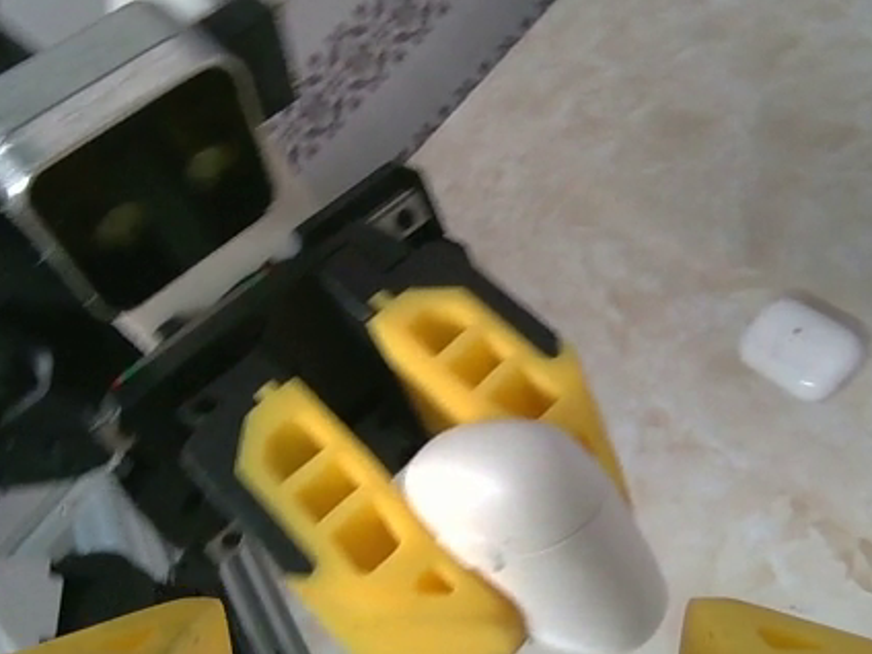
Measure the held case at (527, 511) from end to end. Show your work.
Real size ≈ 4.8 cm
Edge pixels: (450, 430), (649, 638)
Size in the image = √((649 − 450)² + (638 − 430)²) = 288 px
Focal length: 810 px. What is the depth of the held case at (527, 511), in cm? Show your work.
Depth = focal length × real size ÷ size in the image = 810 × 4.8 ÷ 288 = 13.5 cm
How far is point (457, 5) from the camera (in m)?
0.759
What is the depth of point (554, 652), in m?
0.439
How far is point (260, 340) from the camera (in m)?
0.175
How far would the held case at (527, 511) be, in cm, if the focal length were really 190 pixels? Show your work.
Depth = focal length × real size ÷ size in the image = 190 × 4.8 ÷ 288 = 3.2 cm
